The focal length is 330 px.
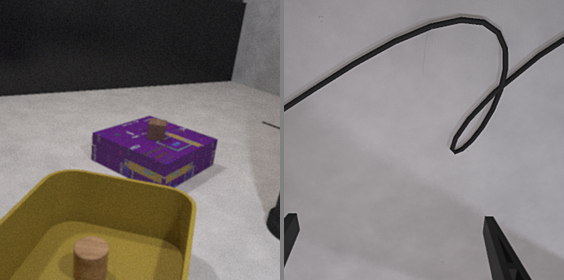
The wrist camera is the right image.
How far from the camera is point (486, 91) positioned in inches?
11.82

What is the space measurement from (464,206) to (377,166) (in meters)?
0.107

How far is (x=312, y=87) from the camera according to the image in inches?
11.34

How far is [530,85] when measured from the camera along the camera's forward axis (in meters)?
0.299

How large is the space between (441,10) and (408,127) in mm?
109

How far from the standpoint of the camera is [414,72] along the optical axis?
28.9 centimetres

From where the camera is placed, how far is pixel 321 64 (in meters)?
0.283

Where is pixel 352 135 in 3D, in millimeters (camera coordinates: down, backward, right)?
(-5, -316, -69)

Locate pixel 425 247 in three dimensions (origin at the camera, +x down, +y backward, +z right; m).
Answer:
(0.127, -0.389, 0.001)

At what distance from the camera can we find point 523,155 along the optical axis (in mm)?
333

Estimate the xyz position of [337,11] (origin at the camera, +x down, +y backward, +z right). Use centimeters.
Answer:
(-10.4, -26.3, -7.0)

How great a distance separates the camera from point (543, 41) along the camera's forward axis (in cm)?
28.1

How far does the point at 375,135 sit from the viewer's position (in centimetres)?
31.7

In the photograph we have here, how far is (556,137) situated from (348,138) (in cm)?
20.3

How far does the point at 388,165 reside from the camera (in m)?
0.333
